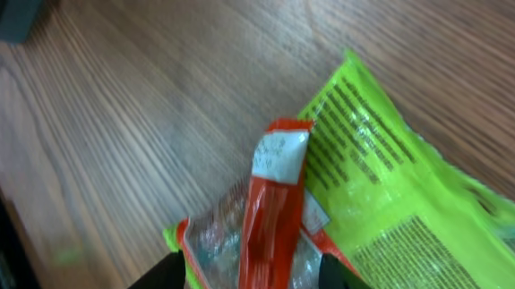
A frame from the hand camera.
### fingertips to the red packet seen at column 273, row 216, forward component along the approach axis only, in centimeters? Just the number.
4.2

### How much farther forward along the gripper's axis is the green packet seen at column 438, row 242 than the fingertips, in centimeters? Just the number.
2.8

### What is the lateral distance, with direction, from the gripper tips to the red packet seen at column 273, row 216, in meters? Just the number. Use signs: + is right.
0.010

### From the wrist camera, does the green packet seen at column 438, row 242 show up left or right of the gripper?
right

